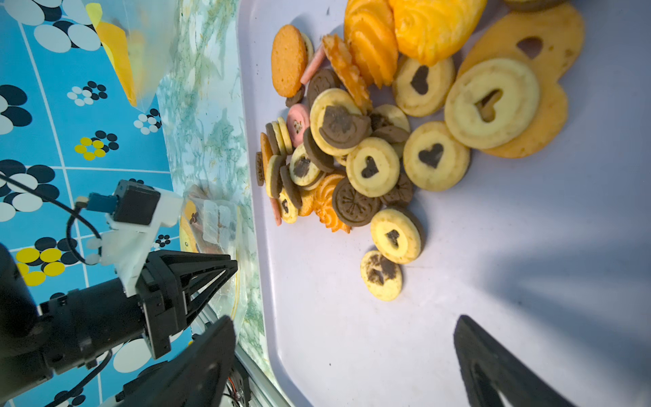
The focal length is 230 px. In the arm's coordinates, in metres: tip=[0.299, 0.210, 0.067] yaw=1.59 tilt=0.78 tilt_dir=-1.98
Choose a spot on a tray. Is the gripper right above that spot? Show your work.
Tray: at (534, 259)
Where the gripper would land: (401, 278)
Offset right in the picture ≈ 0.058 m
Offset up in the picture ≈ 0.027 m
Picture right, in the arm's axes = (cos(yaw), sin(yaw)) = (cos(1.59), sin(1.59)) = (-0.019, 1.000)
Picture up, in the arm's axes = (-sin(yaw), cos(yaw)) = (-1.000, -0.019)
Move = offset right × picture right + offset up × picture up = 0.058 × (-0.019, 1.000) + 0.027 × (-1.000, -0.019) = (-0.028, 0.057) m
Target = tip + move = (0.299, 0.210) + (-0.028, 0.057) = (0.271, 0.267) m
Length of the move = √((-0.028)² + 0.057²) = 0.064 m
Lined up (within 0.02 m)? 0.064 ≥ 0.02, so no
